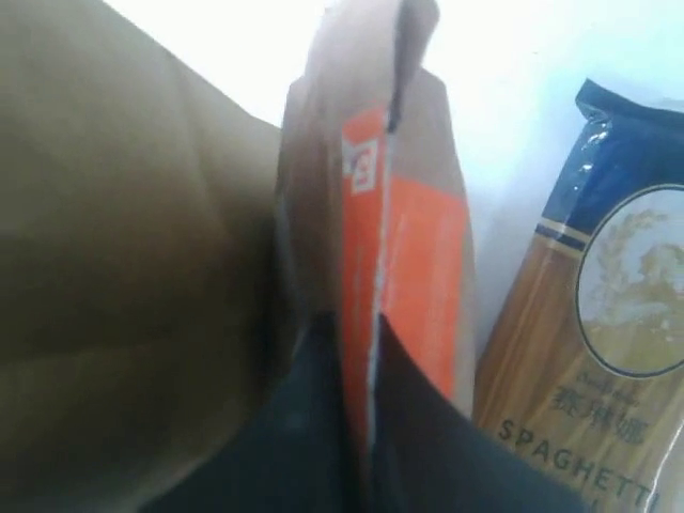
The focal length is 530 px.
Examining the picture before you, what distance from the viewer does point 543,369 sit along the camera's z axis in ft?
0.713

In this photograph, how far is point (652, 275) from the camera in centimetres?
21.3

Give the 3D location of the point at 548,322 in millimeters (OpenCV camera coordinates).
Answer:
(87, 38, 221)

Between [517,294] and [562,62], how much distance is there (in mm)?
115

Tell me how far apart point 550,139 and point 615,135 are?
0.027m

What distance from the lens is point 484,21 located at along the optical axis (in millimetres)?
267

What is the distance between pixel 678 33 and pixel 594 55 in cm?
3.7

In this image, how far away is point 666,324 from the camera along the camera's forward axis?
20.9 cm

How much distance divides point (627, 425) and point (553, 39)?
0.177 meters

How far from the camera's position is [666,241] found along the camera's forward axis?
21.5 centimetres

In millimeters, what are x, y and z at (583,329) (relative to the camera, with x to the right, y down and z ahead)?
(98, 40, 216)

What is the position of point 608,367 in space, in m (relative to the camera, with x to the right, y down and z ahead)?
(0.106, 0.054, 0.211)

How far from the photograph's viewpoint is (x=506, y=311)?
23.2 centimetres

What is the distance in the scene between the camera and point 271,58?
29.4 centimetres

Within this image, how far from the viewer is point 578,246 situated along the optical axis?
22.4cm

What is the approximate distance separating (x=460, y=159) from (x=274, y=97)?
0.347ft

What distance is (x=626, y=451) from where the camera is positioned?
20.5 cm

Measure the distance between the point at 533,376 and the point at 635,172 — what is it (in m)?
0.096
